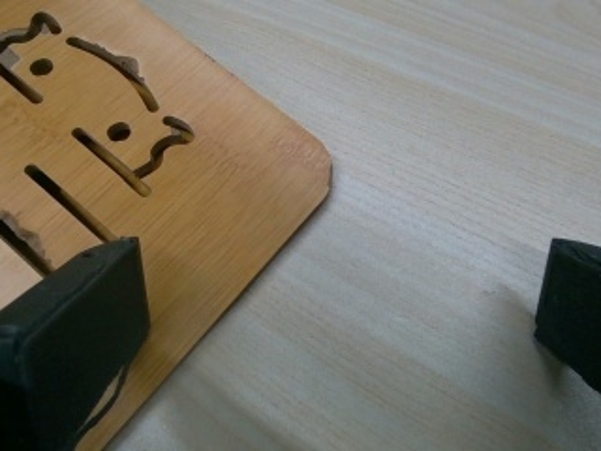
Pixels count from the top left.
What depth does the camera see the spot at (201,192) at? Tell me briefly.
Roughly 0.108m from the viewpoint.

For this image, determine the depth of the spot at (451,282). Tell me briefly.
Around 0.103m.

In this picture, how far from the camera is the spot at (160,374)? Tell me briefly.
That's 0.095m.

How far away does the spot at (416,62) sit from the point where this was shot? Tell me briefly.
About 0.139m.

